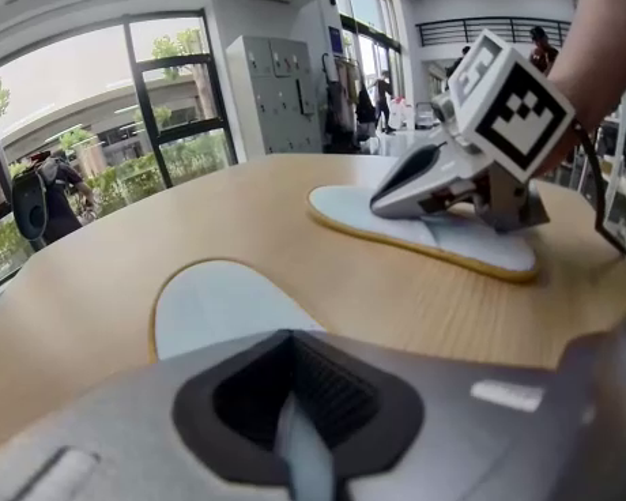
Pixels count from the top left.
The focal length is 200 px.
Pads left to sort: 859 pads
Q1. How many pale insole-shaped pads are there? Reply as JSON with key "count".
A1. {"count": 2}

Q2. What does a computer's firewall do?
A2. Filters network traffic

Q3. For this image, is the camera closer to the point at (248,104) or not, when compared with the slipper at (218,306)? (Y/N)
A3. N

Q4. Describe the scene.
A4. Two pale blue, insole-shaped pads with yellowish edges lie on a light wooden table, and a grey gripper with a black-and-white marker cube is over one of them. Another gripper fills the bottom of the view. Behind the table are large windows, grey lockers and a few people.

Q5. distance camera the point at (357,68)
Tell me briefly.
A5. Roughly 257.1 cm.

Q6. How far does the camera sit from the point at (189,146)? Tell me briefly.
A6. 192.1 cm or so.

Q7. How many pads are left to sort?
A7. There are 859 pads left to sort.

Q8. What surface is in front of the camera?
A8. It is a light wooden tabletop with a visible grain.

